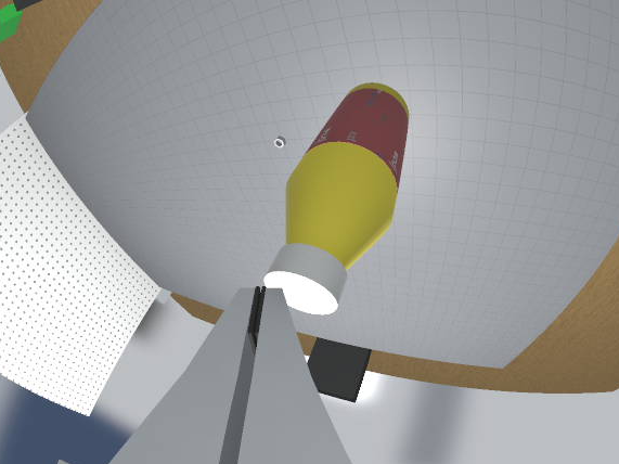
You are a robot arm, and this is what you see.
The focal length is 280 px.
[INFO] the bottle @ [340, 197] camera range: 107 millimeters.
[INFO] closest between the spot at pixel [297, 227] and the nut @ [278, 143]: The spot at pixel [297, 227].
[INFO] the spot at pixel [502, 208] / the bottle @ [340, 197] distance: 197 millimeters.
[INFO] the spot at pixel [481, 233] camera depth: 242 millimeters.
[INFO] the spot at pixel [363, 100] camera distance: 157 millimeters.
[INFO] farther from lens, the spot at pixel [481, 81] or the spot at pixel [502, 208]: The spot at pixel [502, 208].
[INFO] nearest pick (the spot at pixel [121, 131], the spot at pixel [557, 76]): The spot at pixel [557, 76].
